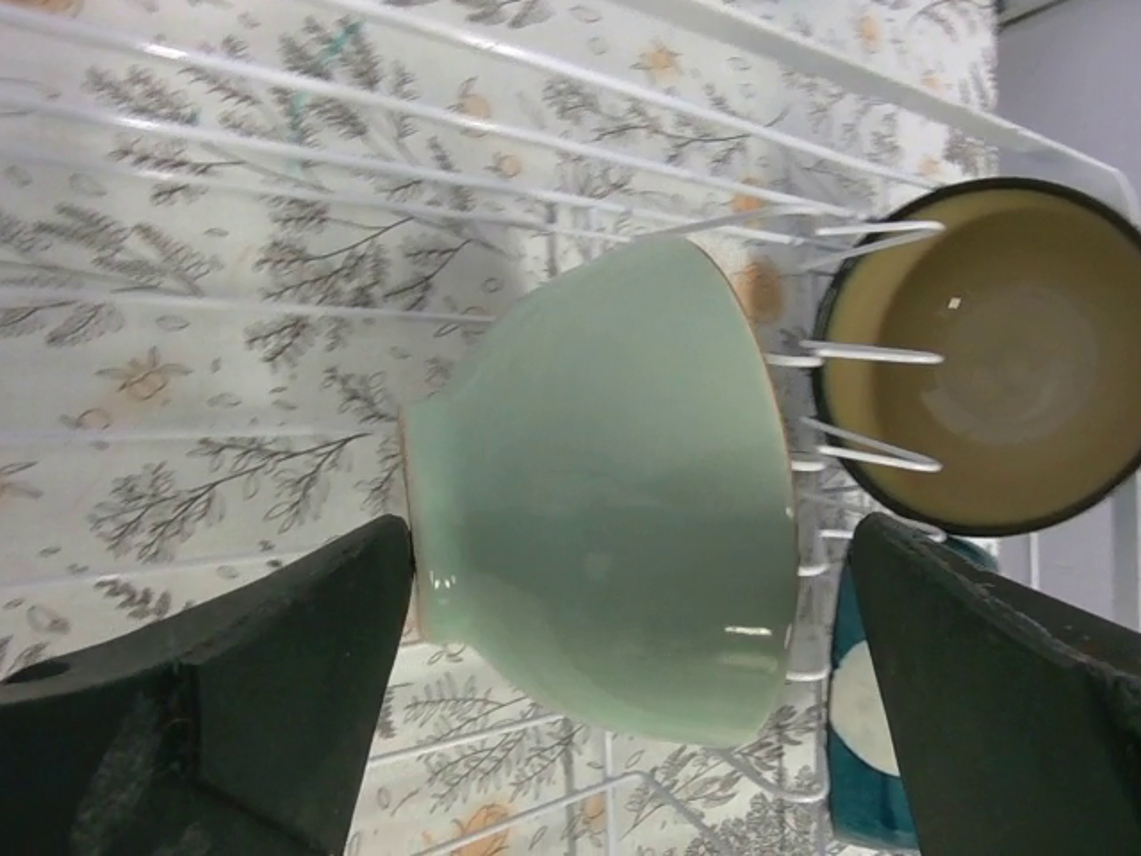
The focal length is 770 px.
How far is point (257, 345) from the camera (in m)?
0.21
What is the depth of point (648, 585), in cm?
12.6
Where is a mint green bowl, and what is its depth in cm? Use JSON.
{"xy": [603, 500], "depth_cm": 12.7}
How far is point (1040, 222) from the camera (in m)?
0.26
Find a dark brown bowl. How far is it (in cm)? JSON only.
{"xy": [1034, 295], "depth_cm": 28.1}
